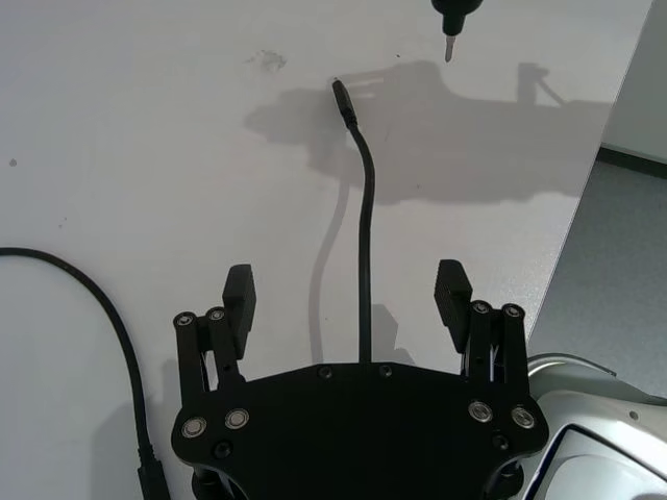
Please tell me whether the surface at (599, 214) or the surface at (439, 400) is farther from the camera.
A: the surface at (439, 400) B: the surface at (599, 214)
B
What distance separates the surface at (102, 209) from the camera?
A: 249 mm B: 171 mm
A
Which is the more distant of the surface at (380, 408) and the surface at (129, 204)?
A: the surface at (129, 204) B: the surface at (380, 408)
A
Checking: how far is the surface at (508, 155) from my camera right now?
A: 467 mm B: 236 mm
B
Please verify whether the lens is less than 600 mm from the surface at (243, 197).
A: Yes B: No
A
